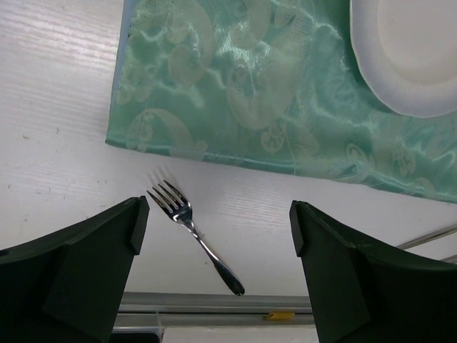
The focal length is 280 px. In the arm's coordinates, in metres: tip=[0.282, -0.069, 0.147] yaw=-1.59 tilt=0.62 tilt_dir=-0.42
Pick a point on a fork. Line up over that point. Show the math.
Fork: pixel (176, 207)
Spot straight below the gripper: (188, 152)
Gap right in the picture ≈ -0.013 m
Gap up in the picture ≈ -0.062 m
Picture right, in the arm's axes = (cos(yaw), sin(yaw)) = (cos(-1.59), sin(-1.59)) = (-0.019, -1.000)
Picture up, in the arm's axes = (-sin(yaw), cos(yaw)) = (1.000, -0.019)
Move = gap right * picture right + gap up * picture up = -0.013 * (-0.019, -1.000) + (-0.062) * (1.000, -0.019) = (-0.062, 0.014) m
Goal = tip + move = (0.282, -0.069) + (-0.062, 0.014) = (0.220, -0.055) m
Length of the move = sqrt((-0.062)^2 + 0.014^2) = 0.064 m
Lined up before the move (within 0.02 m)? 0.064 >= 0.02, so no
